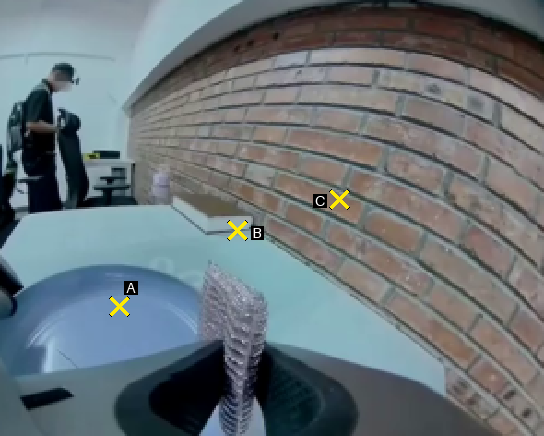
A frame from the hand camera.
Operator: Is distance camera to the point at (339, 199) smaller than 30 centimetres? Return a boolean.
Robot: false
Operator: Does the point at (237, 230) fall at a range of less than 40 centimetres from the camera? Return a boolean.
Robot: false
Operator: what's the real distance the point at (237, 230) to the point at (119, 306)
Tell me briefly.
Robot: The 3D distance between the point at (237, 230) and the point at (119, 306) comes to 36.8 centimetres.
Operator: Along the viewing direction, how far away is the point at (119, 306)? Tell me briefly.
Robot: In camera coordinates, the point at (119, 306) has a depth of 14.4 centimetres.
